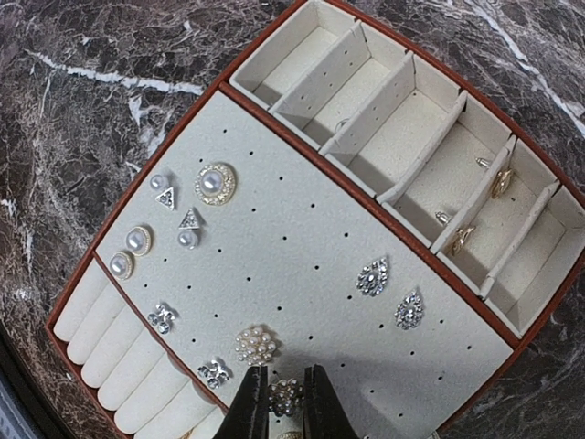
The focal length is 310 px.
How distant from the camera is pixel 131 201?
119 mm

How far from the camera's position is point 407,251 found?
94 mm

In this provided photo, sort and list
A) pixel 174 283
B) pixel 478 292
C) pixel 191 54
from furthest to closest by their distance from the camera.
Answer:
1. pixel 191 54
2. pixel 174 283
3. pixel 478 292

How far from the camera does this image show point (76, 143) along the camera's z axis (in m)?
0.159

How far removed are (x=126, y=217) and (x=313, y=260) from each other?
78 millimetres

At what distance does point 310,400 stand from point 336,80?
0.114 metres

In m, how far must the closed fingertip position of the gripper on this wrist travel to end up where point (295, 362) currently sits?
0.007

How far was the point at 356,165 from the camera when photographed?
0.390 ft

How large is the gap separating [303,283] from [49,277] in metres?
0.164

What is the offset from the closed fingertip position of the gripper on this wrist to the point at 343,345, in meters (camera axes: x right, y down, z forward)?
(0.019, -0.011, 0.002)

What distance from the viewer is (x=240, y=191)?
0.108 metres

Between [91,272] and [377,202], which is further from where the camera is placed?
[91,272]

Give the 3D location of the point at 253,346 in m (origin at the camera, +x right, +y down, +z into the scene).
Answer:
(-0.010, 0.042, 0.098)

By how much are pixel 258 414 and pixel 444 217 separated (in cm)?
8.5

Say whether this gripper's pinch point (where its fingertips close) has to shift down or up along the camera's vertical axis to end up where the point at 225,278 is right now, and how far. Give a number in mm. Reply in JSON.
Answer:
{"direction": "up", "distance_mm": 32}

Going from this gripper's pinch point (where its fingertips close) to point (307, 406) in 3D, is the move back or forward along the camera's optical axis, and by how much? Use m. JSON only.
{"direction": "back", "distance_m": 0.024}

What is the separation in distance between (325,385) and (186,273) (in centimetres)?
6.3

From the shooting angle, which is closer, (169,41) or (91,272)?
(91,272)

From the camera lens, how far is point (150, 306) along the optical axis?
4.41 inches

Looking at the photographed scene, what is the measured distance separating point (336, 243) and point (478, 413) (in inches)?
4.10

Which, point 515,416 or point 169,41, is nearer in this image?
point 515,416

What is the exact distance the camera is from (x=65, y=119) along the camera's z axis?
165mm

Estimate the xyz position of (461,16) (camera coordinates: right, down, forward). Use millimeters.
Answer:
(89, -102, 116)

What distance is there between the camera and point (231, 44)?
5.54 inches

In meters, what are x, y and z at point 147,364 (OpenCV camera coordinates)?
(-0.056, 0.060, 0.112)

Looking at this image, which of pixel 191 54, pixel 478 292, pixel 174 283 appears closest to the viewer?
pixel 478 292

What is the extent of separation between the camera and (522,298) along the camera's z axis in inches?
3.84
